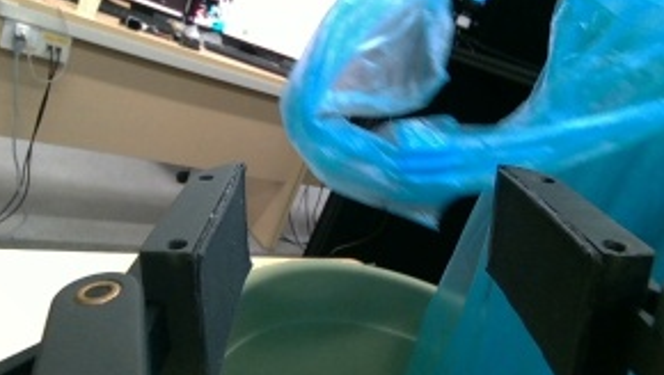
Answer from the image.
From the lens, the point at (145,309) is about 0.2 ft away.
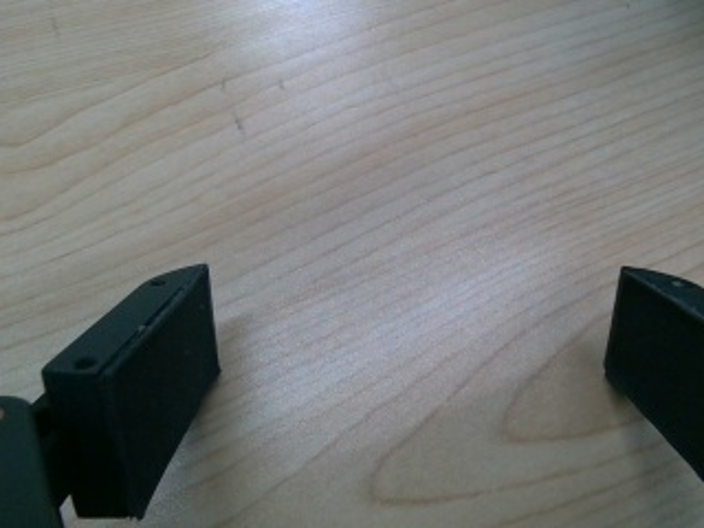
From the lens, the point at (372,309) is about 0.4 ft away.
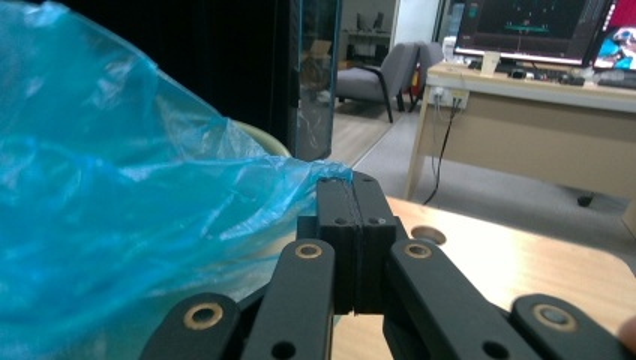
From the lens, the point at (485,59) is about 5.1 ft away.
